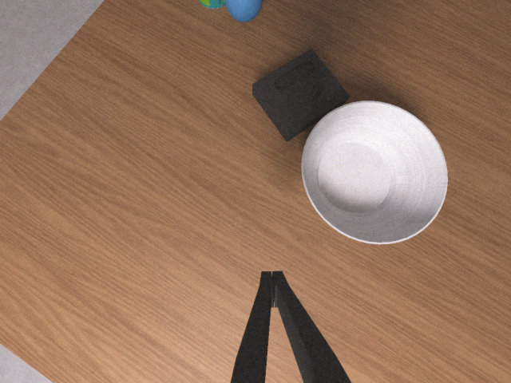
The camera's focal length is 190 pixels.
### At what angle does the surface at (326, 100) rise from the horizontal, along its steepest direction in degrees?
0

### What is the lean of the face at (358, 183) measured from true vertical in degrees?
90

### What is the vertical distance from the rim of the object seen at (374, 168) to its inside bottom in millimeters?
45

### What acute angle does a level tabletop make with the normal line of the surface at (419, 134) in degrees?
30

